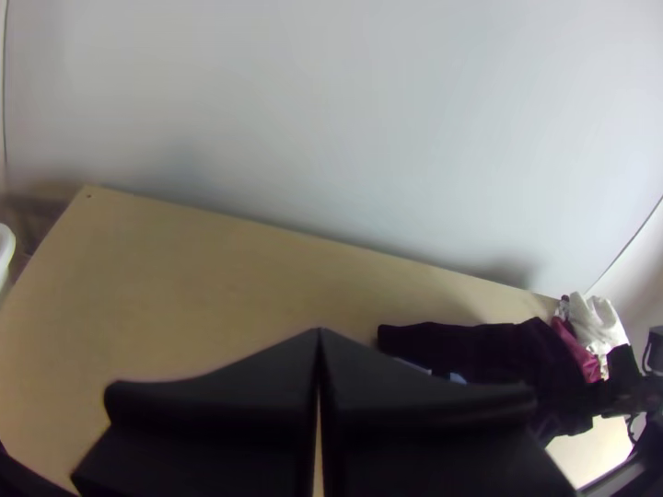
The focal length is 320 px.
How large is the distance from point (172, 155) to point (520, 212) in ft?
2.49

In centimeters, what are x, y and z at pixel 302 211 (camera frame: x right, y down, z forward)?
(-5.6, -7.3, 61.7)

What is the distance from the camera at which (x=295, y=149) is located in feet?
1.73

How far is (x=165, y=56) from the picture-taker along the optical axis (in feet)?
1.26

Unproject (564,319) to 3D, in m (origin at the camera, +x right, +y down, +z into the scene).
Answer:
(0.578, 0.172, 0.617)

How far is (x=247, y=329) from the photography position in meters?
0.35

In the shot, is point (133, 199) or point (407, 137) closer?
point (133, 199)

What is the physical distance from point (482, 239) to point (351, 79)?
0.49m

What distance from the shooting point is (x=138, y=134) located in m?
0.47

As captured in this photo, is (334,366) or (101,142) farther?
(101,142)

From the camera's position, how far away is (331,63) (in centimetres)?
43.0

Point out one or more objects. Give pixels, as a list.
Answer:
- t-shirt [486,349]

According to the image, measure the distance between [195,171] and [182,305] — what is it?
29.9cm

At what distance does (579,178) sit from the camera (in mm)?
597

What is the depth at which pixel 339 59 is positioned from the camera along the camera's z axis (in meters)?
0.43

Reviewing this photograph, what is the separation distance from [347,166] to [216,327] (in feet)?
1.19

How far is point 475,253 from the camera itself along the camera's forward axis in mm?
741

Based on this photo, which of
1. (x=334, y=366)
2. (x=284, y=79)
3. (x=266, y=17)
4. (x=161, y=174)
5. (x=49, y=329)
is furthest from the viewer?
(x=161, y=174)
